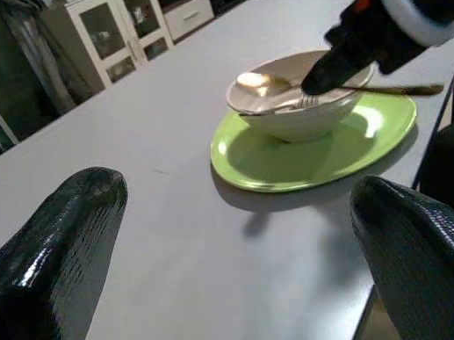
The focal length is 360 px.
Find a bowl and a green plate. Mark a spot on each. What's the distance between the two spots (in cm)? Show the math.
Bowl: pixel (291, 125), depth ≈ 34.9 cm
Green plate: pixel (254, 162), depth ≈ 38.0 cm
Difference across the image ≈ 4.8 cm
Depth difference = 38.0 - 34.9 = 3.1 cm
Straight-line distance = sqrt(difference across the image^2 + depth difference^2) = sqrt(4.8^2 + 3.1^2) = 5.7 cm
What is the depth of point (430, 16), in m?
0.217
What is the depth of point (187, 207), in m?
0.357
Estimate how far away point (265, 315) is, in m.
0.235
